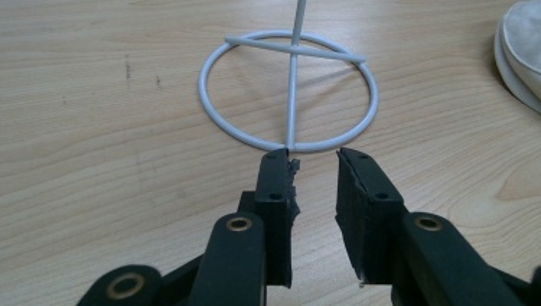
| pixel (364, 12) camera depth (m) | 0.32 |
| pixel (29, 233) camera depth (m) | 0.16 |
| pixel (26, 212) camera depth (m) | 0.17 |
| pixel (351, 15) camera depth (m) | 0.32 |
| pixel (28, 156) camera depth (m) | 0.19 |
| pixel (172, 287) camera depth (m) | 0.06 |
